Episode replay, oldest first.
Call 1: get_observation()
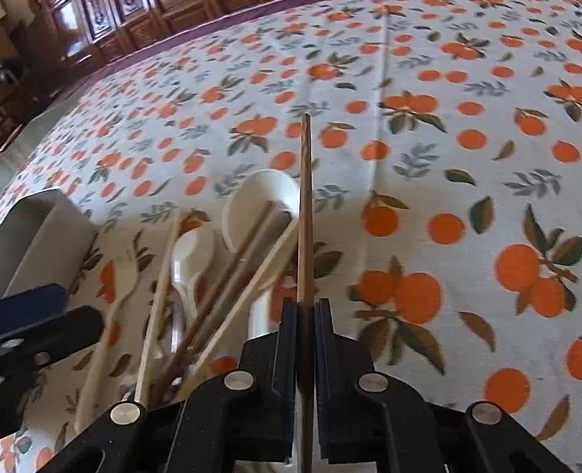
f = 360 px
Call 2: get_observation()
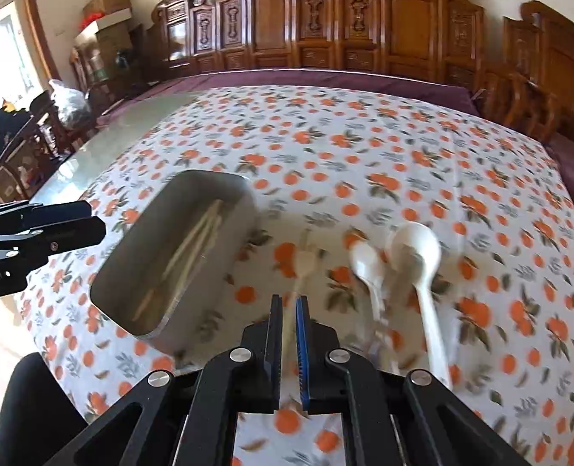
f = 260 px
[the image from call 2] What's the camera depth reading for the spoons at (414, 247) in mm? 254 mm
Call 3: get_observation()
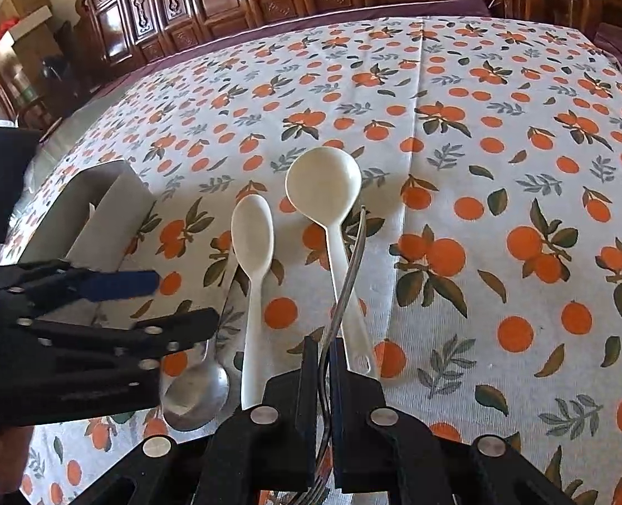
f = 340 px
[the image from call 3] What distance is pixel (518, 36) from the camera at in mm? 375 mm
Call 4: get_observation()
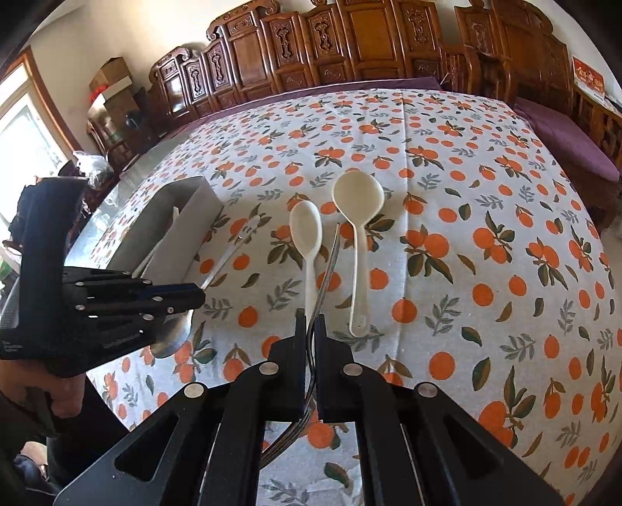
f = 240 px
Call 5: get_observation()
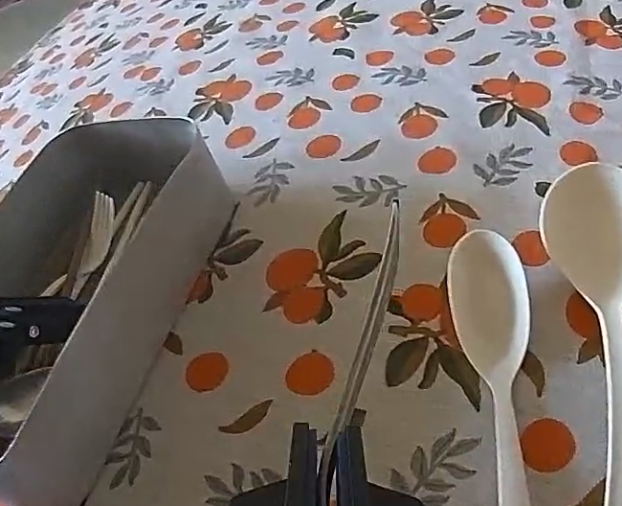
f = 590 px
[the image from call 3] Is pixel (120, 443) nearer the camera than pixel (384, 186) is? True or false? True
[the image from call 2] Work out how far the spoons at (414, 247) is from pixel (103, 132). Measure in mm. 976 mm
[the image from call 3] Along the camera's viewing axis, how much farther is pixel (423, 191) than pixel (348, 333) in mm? 57 mm
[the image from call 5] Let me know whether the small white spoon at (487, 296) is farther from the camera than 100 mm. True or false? True
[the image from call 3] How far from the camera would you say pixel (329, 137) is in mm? 308 mm
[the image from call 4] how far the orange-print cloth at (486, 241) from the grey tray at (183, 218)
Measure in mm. 334 mm
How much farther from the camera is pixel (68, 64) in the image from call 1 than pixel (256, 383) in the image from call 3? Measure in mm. 1344 mm
